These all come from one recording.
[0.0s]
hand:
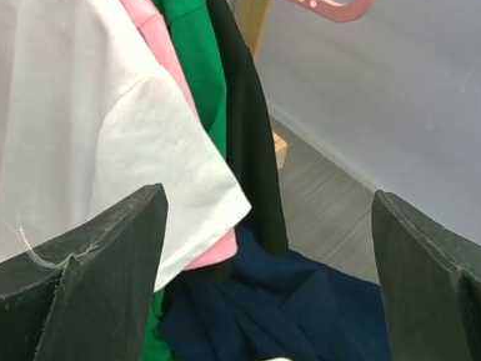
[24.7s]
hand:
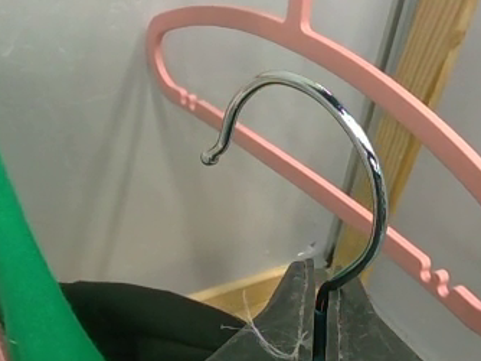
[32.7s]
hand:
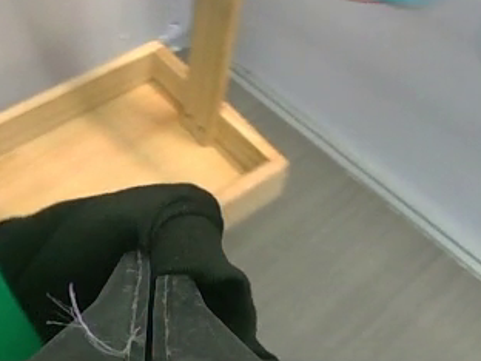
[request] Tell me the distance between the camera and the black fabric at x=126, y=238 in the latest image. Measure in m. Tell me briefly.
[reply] Around 0.137 metres.
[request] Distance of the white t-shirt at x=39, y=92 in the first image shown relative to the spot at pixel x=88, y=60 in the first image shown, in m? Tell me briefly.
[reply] Around 0.058 metres, point to point.
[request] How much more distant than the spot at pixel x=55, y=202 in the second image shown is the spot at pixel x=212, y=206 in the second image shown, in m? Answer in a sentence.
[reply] The spot at pixel x=212, y=206 in the second image shown sits 0.113 metres further back.
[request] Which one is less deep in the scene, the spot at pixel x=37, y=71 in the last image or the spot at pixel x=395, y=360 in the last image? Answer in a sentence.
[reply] Pretty sure it's the spot at pixel x=395, y=360 in the last image.
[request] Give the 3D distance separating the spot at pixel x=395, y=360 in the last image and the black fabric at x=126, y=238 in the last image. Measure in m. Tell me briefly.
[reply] Just about 0.487 metres.
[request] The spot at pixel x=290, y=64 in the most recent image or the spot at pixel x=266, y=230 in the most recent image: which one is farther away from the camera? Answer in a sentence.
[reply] The spot at pixel x=290, y=64 in the most recent image is further away.
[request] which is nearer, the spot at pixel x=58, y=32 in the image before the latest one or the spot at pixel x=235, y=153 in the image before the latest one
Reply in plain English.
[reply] The spot at pixel x=58, y=32 in the image before the latest one, I think.
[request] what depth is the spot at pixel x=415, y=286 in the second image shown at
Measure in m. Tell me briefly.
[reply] Close to 0.762 metres.
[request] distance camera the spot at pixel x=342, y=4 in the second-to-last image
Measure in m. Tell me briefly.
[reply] Close to 0.619 metres.
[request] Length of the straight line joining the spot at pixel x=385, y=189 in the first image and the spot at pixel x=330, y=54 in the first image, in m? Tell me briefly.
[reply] roughly 0.258 metres
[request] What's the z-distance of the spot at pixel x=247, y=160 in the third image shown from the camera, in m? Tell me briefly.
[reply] 0.662 metres, roughly.
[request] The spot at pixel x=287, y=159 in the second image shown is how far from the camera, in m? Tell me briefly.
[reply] Somewhere near 0.413 metres.
